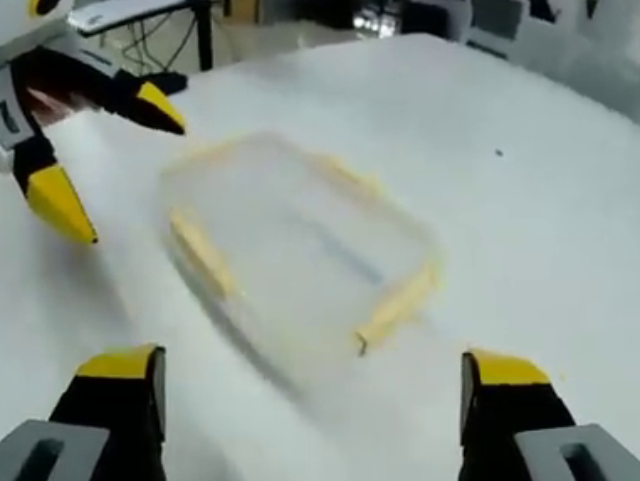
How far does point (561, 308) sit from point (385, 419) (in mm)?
170

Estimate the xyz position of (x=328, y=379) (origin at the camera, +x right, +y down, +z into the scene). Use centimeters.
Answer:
(0.5, 8.3, 20.0)

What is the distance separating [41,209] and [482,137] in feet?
1.586

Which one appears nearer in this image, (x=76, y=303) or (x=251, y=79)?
(x=76, y=303)

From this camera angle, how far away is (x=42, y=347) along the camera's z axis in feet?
0.612

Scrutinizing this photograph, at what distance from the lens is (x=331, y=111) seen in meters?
0.456

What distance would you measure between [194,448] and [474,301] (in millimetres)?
208

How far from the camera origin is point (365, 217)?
0.997ft

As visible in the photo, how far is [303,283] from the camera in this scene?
0.822ft

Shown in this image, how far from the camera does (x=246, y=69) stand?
1.902 ft

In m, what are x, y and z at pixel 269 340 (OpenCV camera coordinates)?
(-0.031, 0.063, 0.217)

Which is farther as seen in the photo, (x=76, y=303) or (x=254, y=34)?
(x=254, y=34)

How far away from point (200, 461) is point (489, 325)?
20.3 cm

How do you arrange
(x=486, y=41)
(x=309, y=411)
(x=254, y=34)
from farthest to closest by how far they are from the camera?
(x=254, y=34), (x=486, y=41), (x=309, y=411)

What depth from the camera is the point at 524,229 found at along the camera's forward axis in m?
0.302

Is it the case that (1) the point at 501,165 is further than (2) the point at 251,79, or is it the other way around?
(2) the point at 251,79

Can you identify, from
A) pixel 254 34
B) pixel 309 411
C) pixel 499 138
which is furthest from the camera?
pixel 254 34

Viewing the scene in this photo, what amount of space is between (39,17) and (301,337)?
10.12 inches

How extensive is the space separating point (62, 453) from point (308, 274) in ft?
0.695

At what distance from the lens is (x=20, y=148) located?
0.137 meters

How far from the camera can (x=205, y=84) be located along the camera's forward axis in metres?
0.521

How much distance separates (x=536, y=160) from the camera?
39.9 cm

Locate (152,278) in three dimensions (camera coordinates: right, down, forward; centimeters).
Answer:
(-12.4, 3.1, 24.3)
